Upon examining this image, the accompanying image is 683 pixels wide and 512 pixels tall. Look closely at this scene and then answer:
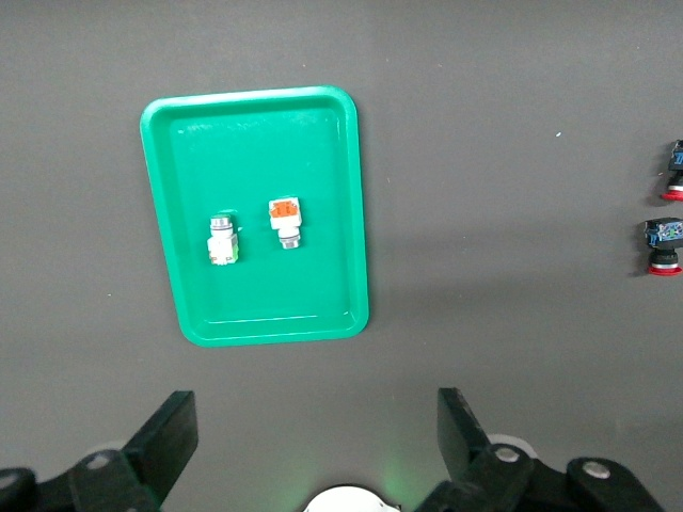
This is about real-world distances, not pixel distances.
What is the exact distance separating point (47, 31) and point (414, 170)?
1.560 ft

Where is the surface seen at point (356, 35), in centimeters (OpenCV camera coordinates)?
(1.5, -27.1, 49.6)

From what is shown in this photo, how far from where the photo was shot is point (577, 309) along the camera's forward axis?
0.60 metres

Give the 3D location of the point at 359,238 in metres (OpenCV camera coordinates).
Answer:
(0.019, -0.029, 0.539)

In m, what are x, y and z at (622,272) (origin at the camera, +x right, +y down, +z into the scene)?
(0.397, 0.017, 0.586)

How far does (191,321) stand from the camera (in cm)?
57.6

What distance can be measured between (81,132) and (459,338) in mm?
585

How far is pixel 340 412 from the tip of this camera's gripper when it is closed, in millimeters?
514

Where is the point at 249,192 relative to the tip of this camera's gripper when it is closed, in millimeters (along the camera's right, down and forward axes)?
(-116, -153, 384)

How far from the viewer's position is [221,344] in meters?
0.58

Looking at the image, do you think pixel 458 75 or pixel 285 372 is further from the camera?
pixel 285 372

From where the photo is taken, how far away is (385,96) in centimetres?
51.6

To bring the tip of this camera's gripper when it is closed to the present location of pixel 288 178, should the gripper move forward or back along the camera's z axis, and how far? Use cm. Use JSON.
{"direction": "forward", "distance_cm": 37.9}

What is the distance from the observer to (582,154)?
1.767 feet

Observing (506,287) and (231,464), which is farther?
(231,464)

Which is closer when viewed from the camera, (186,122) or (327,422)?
(186,122)

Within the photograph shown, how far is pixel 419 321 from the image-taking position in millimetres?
604

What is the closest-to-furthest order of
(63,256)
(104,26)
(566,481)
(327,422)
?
(566,481)
(104,26)
(63,256)
(327,422)

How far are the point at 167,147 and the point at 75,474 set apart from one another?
1.607 ft

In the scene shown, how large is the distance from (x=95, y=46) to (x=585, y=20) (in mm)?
592

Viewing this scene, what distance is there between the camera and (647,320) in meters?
0.61

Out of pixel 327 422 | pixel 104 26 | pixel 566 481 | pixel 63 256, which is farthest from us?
pixel 327 422

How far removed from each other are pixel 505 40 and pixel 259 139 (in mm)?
326

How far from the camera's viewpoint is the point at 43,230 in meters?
0.56

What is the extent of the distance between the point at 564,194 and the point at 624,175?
8.3 centimetres

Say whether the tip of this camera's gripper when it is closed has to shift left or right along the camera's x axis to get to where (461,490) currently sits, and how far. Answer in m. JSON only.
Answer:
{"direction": "right", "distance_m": 0.035}

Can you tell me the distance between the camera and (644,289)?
594mm
